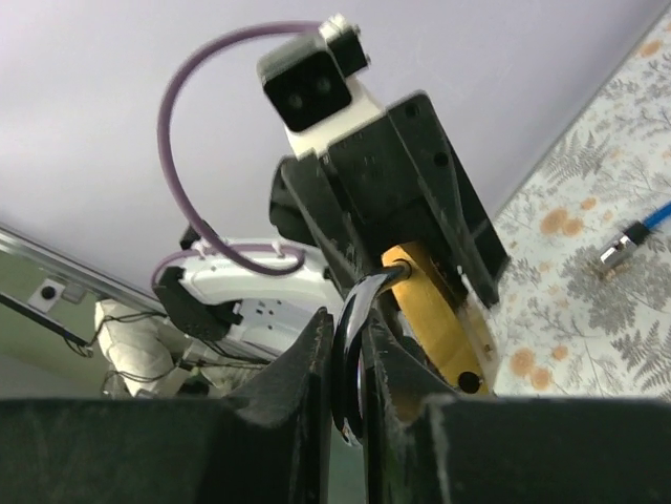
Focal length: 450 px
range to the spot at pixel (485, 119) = 804 millimeters
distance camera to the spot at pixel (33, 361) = 2442 millimeters
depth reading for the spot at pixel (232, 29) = 697 millimeters
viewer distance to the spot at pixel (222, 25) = 694 millimeters
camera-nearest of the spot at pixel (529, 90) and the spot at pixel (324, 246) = the spot at pixel (324, 246)
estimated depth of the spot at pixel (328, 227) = 226 millimeters
